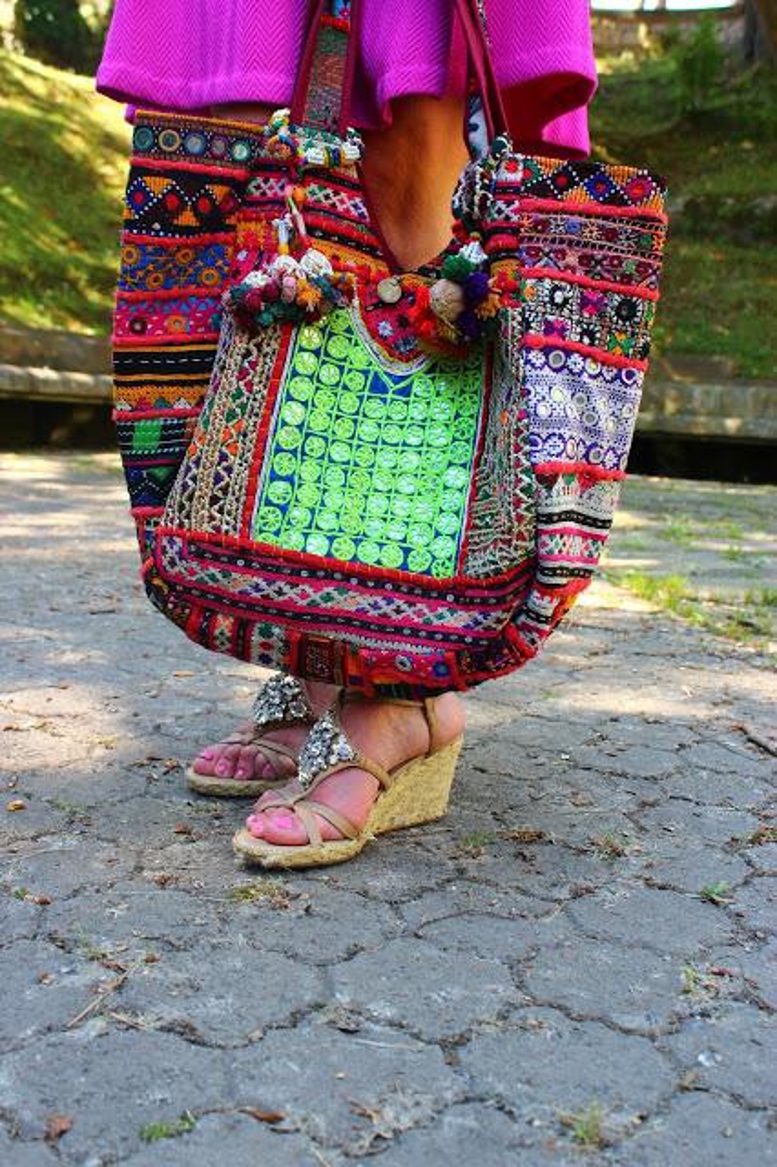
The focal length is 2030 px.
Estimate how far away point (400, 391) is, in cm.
170.2
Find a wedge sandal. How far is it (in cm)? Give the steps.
Pixel: (387, 810)
Edges: (236, 850), (462, 741)
Size in the image = sqrt((462 - 236)**2 + (850 - 741)**2) = 251 px
Real size ~ 21.6 cm
Depth = focal length * real size / size in the image = 2030 * 21.6 / 251 = 174.7 cm
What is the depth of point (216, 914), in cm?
157.2
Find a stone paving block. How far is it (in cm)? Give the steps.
Pixel: (345, 1082)
Edges: (232, 1074), (462, 1089)
Size in the image = sqrt((462 - 232)**2 + (1089 - 1074)**2) = 230 px
Real size ~ 15.4 cm
Depth = focal length * real size / size in the image = 2030 * 15.4 / 230 = 135.9 cm
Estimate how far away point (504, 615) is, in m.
1.678
